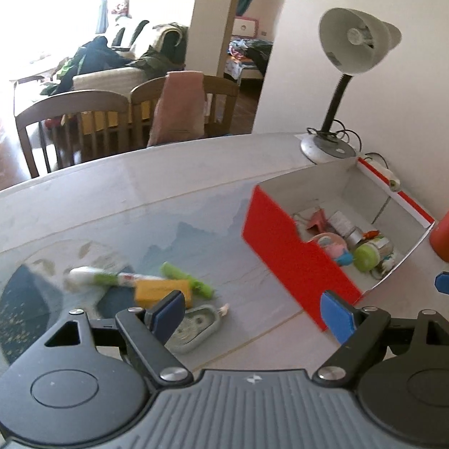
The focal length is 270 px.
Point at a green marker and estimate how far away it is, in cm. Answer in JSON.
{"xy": [194, 283], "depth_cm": 35.0}
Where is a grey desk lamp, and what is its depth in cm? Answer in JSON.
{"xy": [357, 41], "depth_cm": 39.0}
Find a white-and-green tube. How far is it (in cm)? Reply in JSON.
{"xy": [95, 277], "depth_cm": 31.8}
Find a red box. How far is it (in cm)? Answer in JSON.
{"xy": [292, 253], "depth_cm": 35.3}
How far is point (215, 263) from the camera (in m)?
0.40
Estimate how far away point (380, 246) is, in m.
0.43
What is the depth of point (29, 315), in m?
0.26
